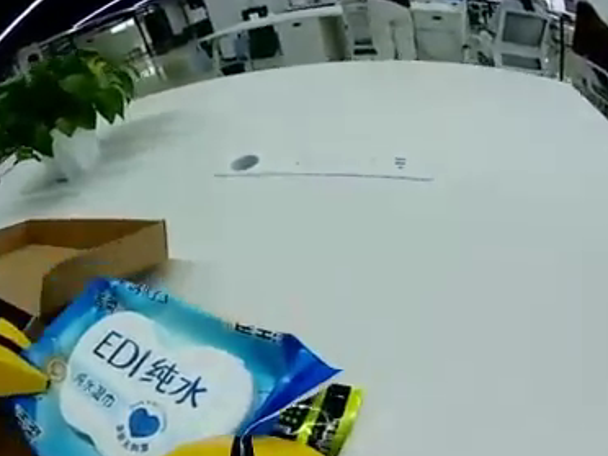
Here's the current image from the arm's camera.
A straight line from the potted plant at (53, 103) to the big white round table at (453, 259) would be 70 cm long.
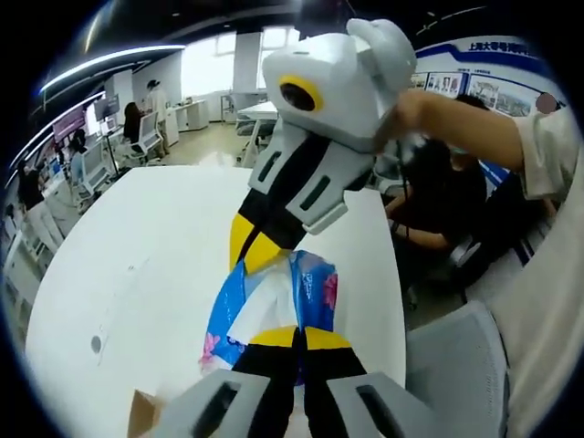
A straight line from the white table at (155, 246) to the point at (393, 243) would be 88 cm long.
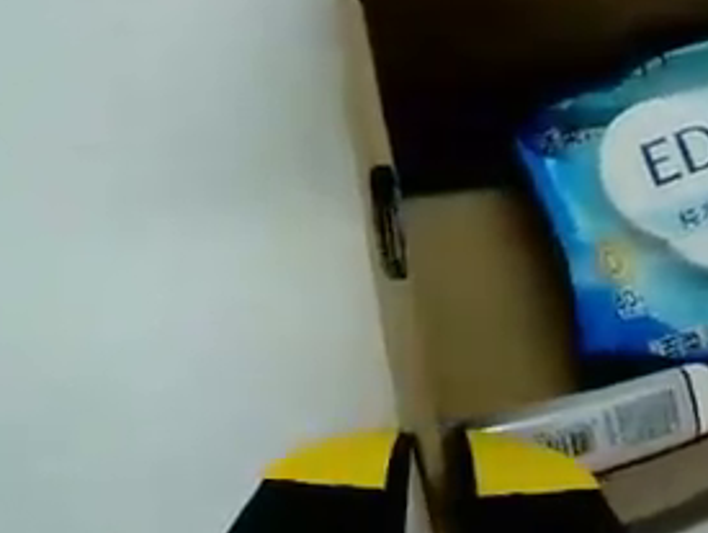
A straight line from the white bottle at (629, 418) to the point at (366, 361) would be 10 cm long.
